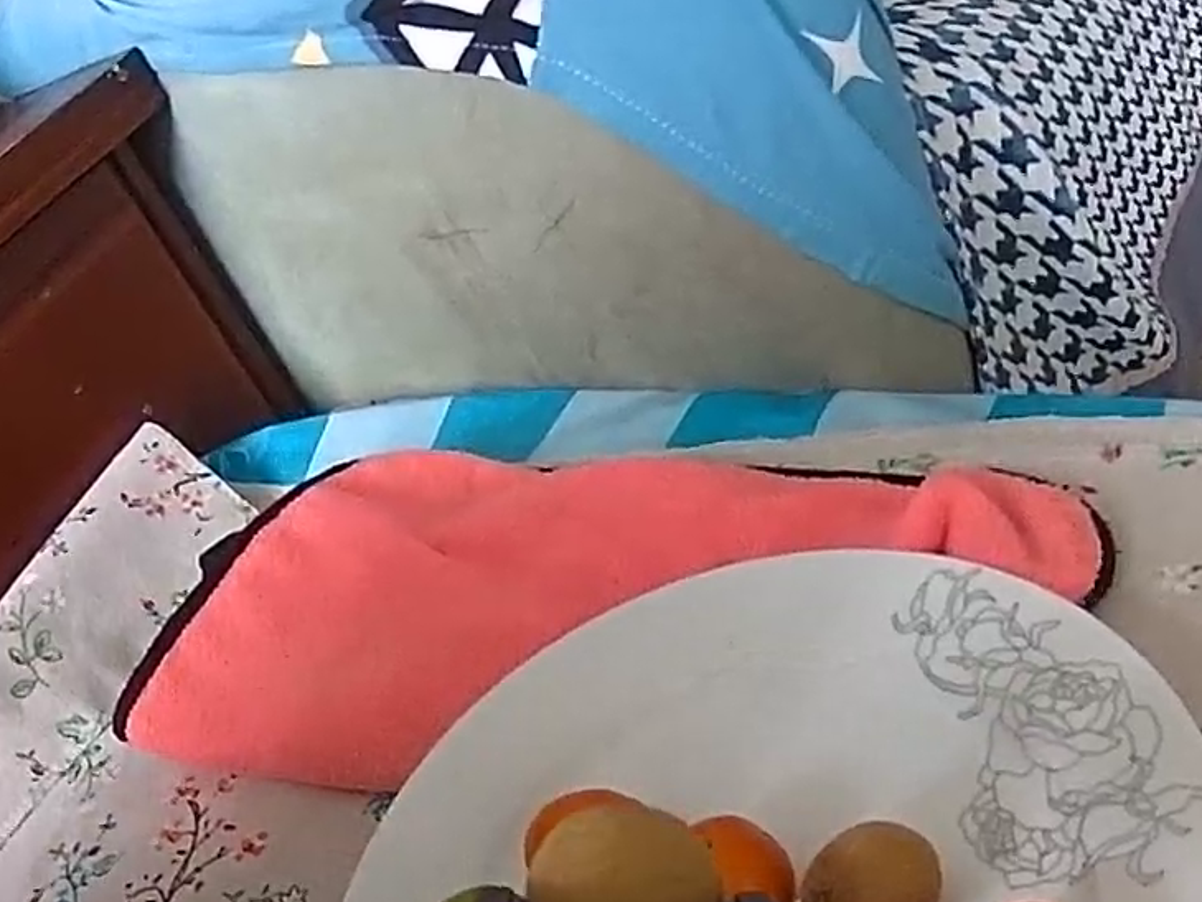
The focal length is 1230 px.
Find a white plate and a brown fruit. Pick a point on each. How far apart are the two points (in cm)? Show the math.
White plate: pixel (820, 693), depth ≈ 30.0 cm
Brown fruit: pixel (866, 894), depth ≈ 23.3 cm
Difference across the image ≈ 3.6 cm
Depth difference = 30.0 - 23.3 = 6.7 cm
Straight-line distance = √(difference across the image² + depth difference²) = √(3.6² + 6.7²) = 7.6 cm
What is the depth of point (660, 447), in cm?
42.5
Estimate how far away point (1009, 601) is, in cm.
28.4
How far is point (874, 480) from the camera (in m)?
0.351
